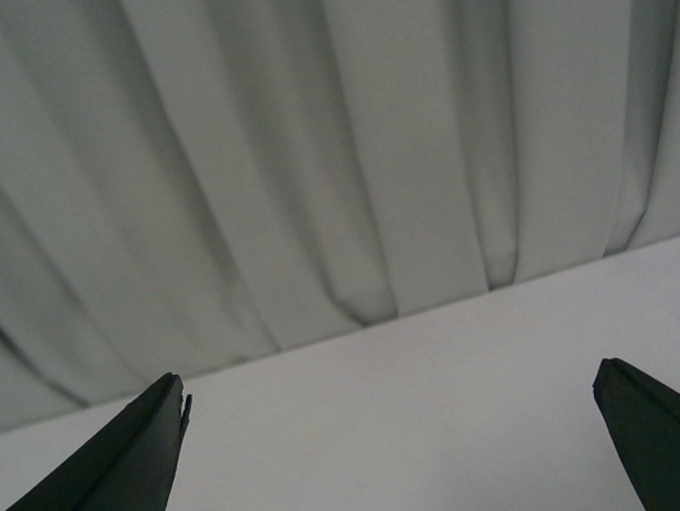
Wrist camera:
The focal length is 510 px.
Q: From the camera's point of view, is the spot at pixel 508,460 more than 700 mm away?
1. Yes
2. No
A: 2.
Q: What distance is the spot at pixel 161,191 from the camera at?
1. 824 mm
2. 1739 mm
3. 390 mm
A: 3.
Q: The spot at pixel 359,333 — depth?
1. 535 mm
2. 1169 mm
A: 1.
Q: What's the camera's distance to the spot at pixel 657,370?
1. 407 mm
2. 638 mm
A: 1.
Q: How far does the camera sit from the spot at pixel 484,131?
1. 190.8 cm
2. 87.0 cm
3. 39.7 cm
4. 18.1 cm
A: 3.
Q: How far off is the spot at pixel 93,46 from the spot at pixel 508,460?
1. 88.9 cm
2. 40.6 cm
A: 2.
